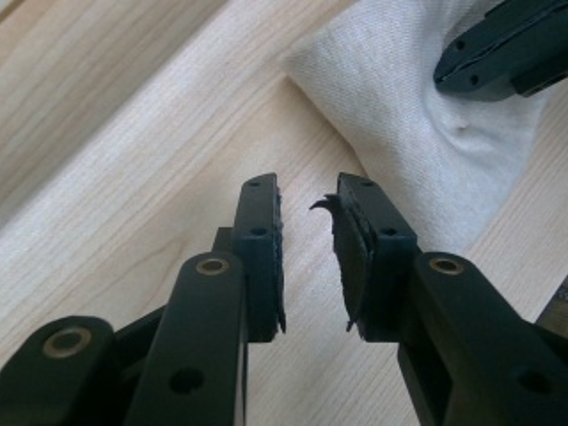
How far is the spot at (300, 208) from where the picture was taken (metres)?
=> Depth: 0.136 metres.
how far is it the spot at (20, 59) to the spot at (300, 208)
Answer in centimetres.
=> approx 10.2 centimetres
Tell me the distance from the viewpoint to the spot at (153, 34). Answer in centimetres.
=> It's about 12.8 centimetres away.
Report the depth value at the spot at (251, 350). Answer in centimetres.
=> Estimated at 13.1 centimetres.
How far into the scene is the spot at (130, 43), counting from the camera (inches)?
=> It's 5.0 inches away.
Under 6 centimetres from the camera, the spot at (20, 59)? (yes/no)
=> no
